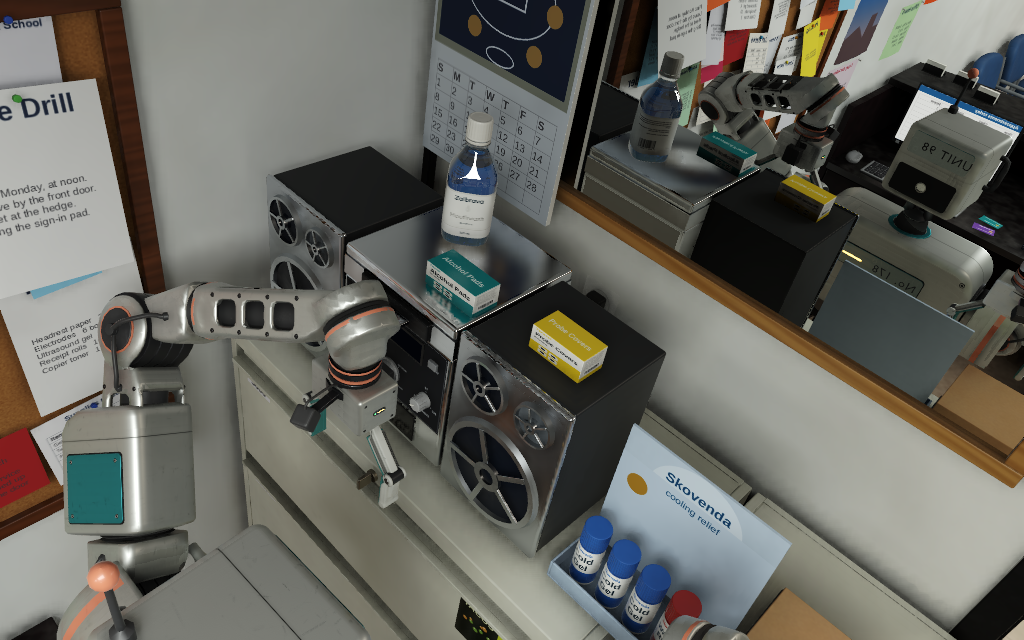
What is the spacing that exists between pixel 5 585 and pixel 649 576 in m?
1.205

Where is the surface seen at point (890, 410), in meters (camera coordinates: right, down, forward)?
(0.537, 0.128, 1.128)

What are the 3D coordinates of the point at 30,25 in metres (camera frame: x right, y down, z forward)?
(-0.588, -0.360, 0.972)

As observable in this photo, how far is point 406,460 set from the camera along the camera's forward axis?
128.4cm

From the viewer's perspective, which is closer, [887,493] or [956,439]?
[956,439]

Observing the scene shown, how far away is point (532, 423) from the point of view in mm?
1027

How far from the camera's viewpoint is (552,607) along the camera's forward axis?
3.693ft

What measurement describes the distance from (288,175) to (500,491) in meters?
0.618

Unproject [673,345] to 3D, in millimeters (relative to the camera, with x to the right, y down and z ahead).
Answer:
(284, 45, 1399)

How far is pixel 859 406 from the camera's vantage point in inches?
46.76

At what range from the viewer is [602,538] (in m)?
1.084

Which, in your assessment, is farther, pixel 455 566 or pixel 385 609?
pixel 385 609

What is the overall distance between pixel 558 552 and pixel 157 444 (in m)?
0.585

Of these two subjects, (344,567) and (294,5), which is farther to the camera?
(344,567)

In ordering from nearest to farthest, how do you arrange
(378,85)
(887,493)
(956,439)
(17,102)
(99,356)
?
1. (17,102)
2. (956,439)
3. (887,493)
4. (99,356)
5. (378,85)

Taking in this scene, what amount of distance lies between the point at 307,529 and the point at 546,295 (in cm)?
76.3

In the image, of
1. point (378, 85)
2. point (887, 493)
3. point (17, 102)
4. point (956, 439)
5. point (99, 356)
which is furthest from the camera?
point (378, 85)

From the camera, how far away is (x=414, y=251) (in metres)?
1.211

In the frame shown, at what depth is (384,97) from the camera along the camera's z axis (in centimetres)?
148.8

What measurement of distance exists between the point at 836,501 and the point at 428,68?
41.84 inches

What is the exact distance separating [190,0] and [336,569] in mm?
1024

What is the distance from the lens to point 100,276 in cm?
123.3

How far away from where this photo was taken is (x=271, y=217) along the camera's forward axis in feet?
4.339
